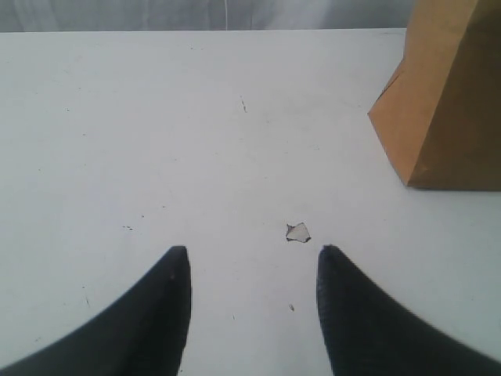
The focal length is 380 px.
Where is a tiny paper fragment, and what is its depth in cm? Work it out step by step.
Position in the image: (298, 233)
Opposite edges: (286, 232), (308, 232)
Size in pixels = 308 − 286 = 22 px
Actual size ≈ 1.9 cm
Depth = focal length × actual size ÷ size in pixels = 380 × 1.9 ÷ 22 = 32.8 cm
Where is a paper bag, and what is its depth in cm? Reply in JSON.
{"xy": [435, 115], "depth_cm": 35.3}
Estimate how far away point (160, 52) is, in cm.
62.0
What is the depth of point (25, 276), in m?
0.296
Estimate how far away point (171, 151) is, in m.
0.429
